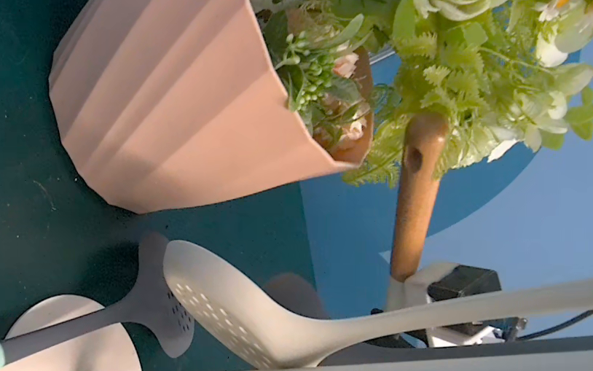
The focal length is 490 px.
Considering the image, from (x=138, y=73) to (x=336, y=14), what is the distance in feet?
0.403

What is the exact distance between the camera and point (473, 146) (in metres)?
0.350

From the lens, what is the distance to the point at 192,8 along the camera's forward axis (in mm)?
275

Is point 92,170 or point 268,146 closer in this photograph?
point 268,146

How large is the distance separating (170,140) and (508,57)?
0.188m

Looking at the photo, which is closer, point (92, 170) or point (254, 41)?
point (254, 41)

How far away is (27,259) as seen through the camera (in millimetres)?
298

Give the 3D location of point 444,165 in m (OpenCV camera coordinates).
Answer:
(0.080, -0.007, 0.345)

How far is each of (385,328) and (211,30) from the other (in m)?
0.163

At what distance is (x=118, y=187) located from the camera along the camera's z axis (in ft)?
1.168

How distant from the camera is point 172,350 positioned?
36.7 centimetres

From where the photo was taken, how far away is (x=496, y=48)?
331 millimetres

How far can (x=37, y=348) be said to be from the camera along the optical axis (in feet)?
0.883

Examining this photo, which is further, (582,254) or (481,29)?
(582,254)

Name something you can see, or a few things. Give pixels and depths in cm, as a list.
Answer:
- pink ribbed flowerpot (165,70): 29.0 cm

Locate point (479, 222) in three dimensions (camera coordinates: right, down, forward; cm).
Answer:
(20.3, 5.1, 68.9)

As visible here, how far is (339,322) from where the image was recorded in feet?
0.782

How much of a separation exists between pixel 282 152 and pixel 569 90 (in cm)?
16.0
